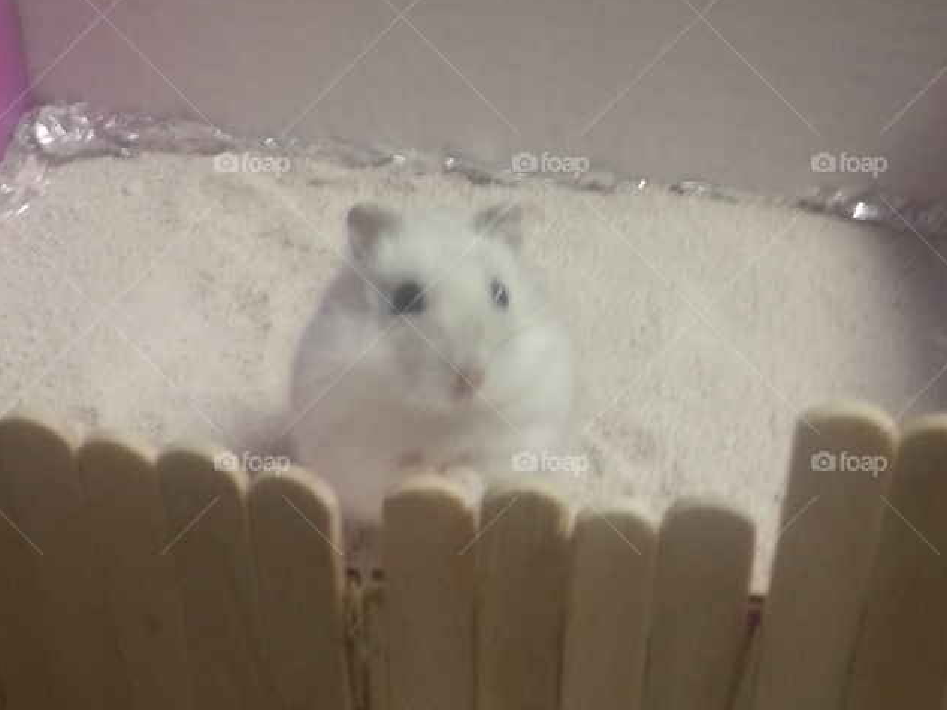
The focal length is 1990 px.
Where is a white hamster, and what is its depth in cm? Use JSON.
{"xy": [427, 360], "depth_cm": 31.4}
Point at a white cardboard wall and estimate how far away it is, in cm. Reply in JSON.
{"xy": [598, 14], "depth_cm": 41.1}
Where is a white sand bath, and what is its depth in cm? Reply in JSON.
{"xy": [616, 268], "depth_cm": 40.7}
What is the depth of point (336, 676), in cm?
27.3
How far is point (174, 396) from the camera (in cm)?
37.6
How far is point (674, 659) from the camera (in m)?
0.269
